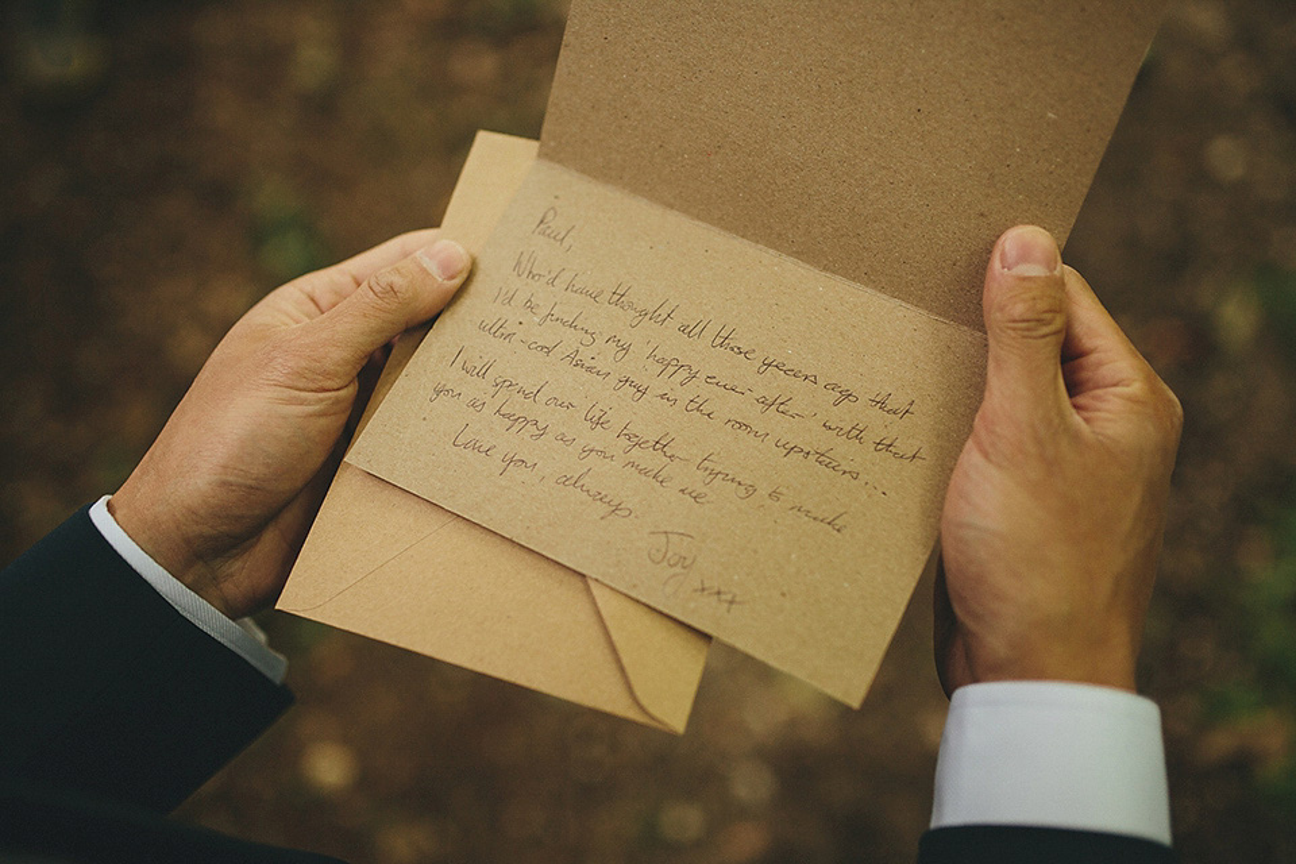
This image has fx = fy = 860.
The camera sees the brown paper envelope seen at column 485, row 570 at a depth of 0.262 m.
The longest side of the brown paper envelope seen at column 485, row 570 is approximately 0.161 m.
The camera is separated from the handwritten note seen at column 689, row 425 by 0.260 m.
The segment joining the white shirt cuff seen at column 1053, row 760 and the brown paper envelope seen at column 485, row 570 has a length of 0.167 m.
